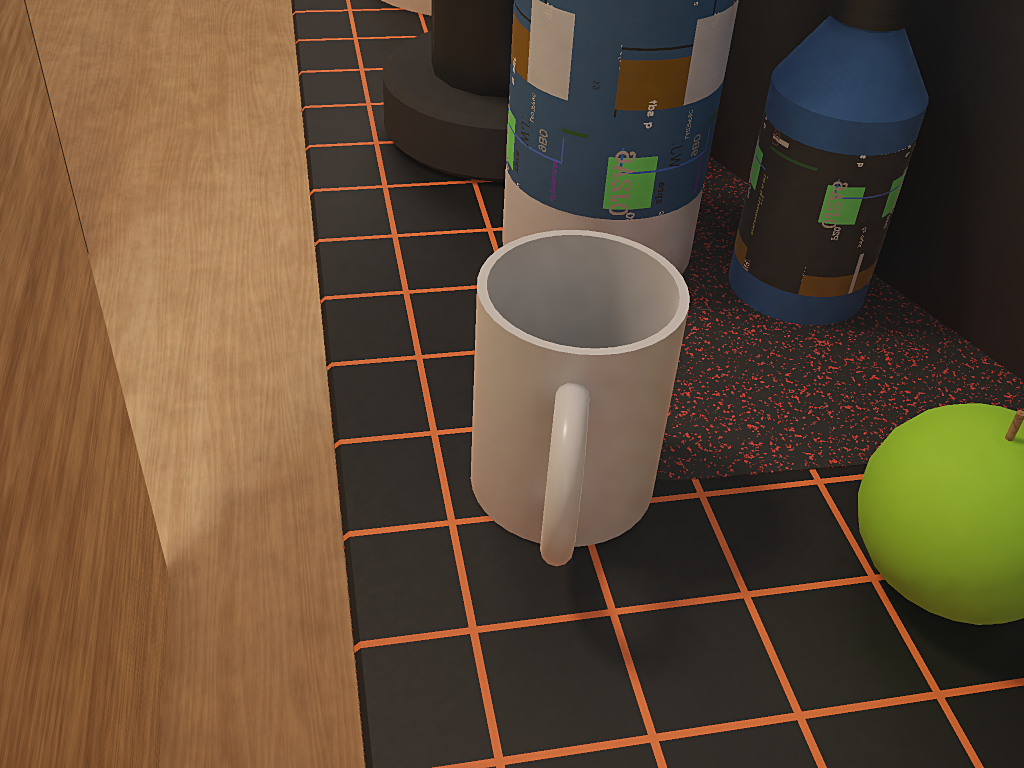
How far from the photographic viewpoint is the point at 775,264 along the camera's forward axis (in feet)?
1.464

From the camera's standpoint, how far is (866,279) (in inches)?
17.89

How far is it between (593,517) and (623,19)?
0.179 metres

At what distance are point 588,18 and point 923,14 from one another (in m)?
0.142

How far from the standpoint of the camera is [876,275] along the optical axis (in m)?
0.490

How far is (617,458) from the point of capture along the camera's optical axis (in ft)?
1.097

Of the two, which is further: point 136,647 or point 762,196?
point 136,647

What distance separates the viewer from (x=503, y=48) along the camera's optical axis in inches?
20.27

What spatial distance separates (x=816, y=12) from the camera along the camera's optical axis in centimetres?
47.4

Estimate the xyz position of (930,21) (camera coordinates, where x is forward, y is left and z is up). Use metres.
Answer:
(0.424, -0.166, 0.144)

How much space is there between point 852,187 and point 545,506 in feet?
0.662

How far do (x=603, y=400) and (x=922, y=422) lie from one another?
101 mm

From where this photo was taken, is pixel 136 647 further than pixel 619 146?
Yes

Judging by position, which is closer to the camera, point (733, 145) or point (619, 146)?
point (619, 146)

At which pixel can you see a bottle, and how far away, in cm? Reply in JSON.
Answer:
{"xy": [829, 165], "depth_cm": 41.0}

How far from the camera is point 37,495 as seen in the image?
2.671ft

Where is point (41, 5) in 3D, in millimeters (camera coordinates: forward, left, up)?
(2816, 1241, 998)

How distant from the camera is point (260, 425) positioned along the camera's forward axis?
1.647m
